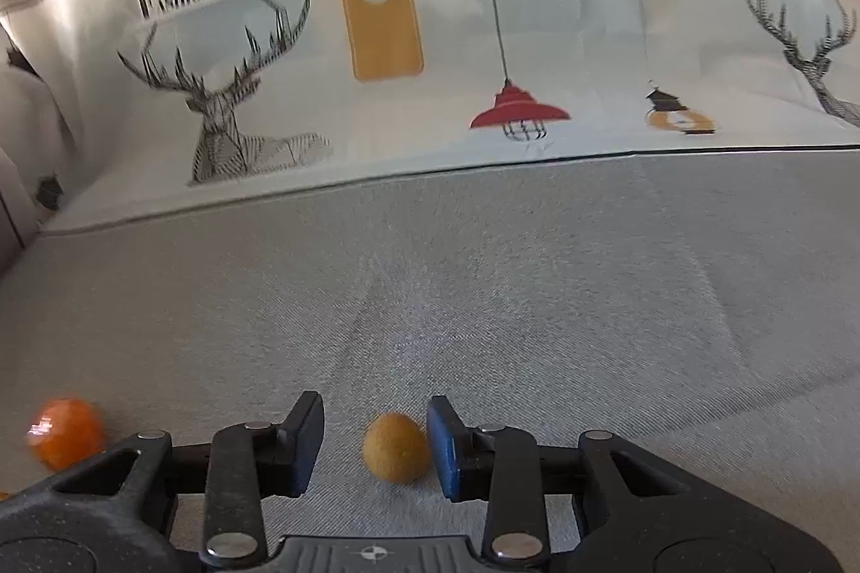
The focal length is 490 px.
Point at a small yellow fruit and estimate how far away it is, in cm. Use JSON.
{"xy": [396, 454], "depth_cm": 17.6}
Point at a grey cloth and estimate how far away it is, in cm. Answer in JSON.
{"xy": [709, 308], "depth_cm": 20.2}
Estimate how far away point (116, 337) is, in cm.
26.7
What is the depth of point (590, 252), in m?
0.245
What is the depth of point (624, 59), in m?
0.351
